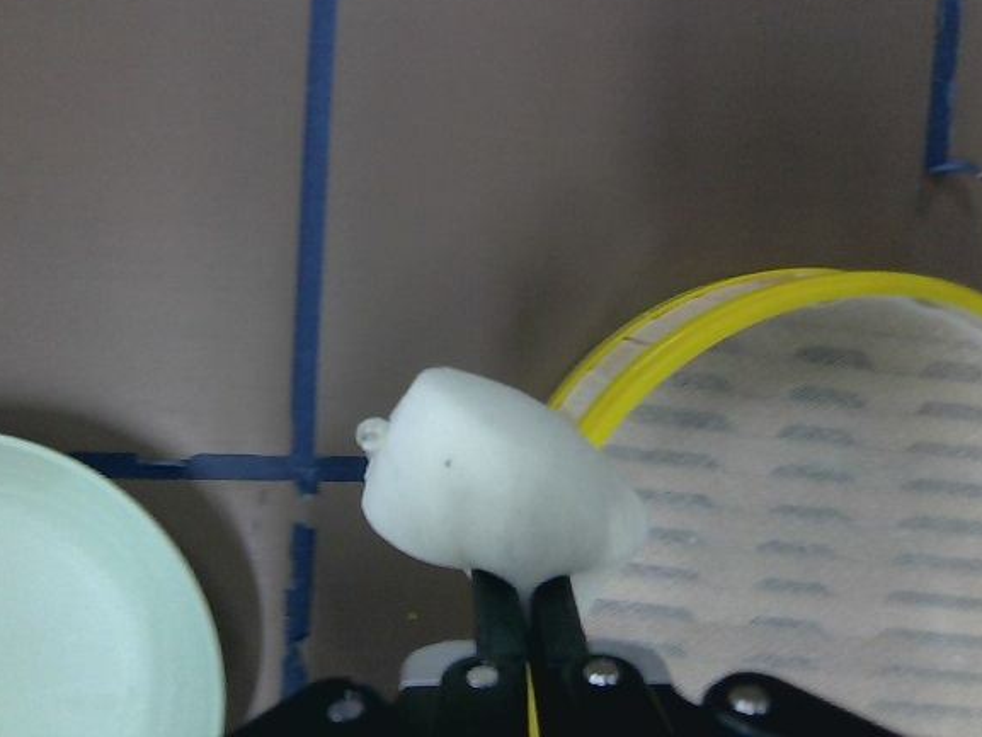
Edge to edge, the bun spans 1.7 inches.
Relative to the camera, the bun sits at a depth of 6.6 inches.
